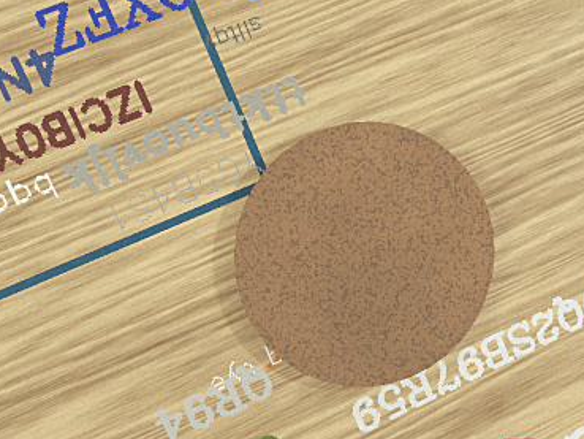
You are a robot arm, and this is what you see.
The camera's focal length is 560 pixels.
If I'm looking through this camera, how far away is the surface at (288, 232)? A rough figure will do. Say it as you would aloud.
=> one hundred ninety-eight millimetres
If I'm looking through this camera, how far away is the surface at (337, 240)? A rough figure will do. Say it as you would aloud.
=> two hundred millimetres
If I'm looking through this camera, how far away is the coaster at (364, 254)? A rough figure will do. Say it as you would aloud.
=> two hundred two millimetres
